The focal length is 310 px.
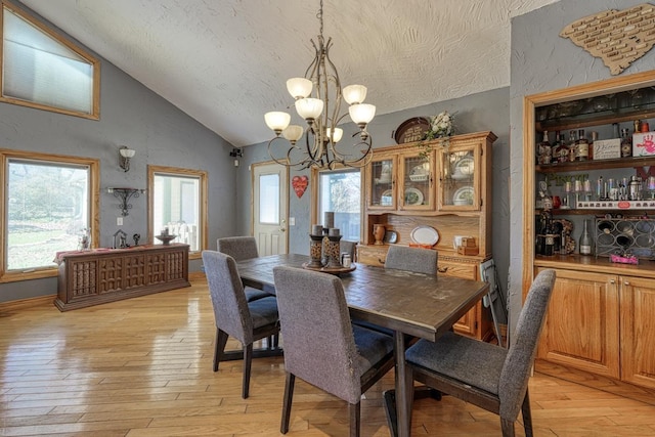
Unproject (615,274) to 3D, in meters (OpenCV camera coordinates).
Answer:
(1.91, 0.37, 2.05)

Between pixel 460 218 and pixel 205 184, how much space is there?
4.24 m

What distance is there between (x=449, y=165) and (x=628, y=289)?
165cm

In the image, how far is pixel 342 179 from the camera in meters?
4.45

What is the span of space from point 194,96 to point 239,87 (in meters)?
1.00

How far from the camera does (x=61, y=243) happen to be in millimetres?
4156

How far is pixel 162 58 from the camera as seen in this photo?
4008 mm

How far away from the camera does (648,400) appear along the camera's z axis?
2010 mm

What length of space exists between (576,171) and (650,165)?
17.1 inches

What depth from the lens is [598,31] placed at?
2.07m

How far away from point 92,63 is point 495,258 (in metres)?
5.70

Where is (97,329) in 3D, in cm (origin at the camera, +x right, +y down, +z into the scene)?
(-235, 113, 316)

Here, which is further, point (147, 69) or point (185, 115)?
point (185, 115)

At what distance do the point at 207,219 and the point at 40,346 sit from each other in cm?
304

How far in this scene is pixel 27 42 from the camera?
389cm

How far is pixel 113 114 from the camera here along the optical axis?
14.6ft

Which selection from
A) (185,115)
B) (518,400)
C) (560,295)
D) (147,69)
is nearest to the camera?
(518,400)

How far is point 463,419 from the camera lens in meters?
1.84

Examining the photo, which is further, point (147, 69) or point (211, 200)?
point (211, 200)

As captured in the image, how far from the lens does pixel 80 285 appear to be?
3793mm

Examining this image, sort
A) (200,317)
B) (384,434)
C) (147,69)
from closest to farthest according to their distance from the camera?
(384,434) < (200,317) < (147,69)

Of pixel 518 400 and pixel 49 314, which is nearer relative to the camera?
pixel 518 400

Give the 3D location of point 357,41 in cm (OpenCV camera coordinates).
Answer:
(29, -167, 293)
